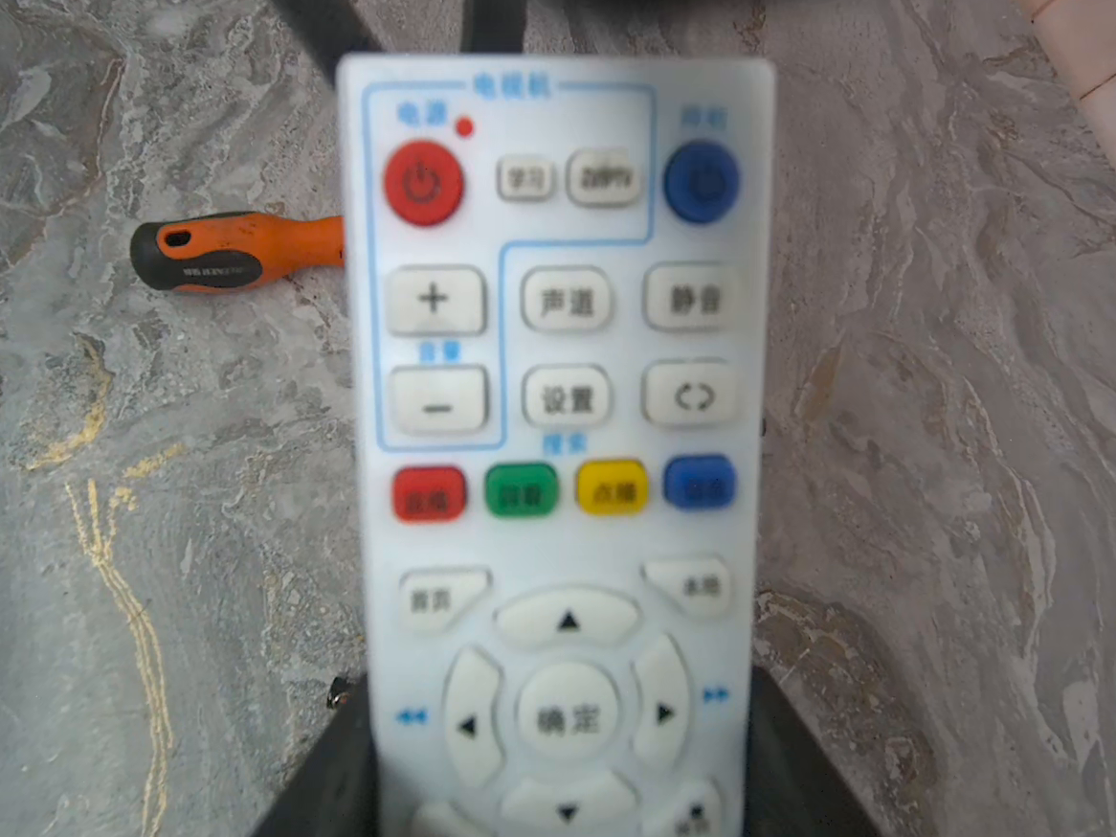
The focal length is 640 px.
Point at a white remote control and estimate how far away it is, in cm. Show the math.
Position in the image: (555, 217)
Endpoints: (359, 490), (757, 490)
Size in pixels = 757 - 359 = 398 px
Actual size ≈ 4.7 cm
Distance from the camera = focal length · actual size / size in pixels = 640 · 4.7 / 398 = 7.6 cm
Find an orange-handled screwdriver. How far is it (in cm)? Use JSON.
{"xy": [230, 249], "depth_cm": 26.0}
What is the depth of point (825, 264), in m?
0.355
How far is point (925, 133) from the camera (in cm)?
40.3
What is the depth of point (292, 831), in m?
0.065
